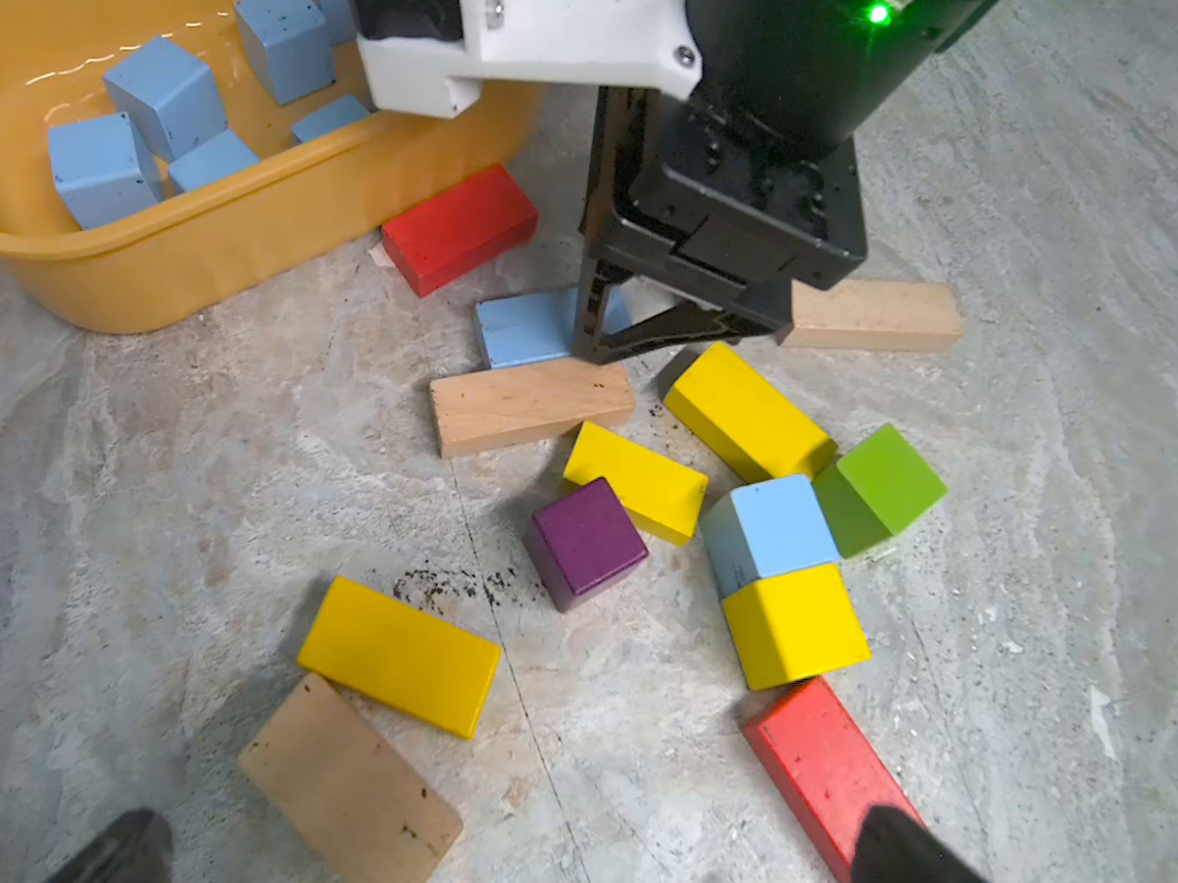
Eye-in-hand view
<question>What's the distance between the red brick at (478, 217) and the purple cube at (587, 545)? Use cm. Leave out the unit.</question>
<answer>14.1</answer>
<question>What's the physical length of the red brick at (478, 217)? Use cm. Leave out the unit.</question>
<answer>6.3</answer>
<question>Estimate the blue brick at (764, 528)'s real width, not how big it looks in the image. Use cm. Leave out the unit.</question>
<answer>4.0</answer>
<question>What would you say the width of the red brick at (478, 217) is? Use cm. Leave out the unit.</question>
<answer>3.4</answer>
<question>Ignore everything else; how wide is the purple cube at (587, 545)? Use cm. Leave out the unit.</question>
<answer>3.4</answer>
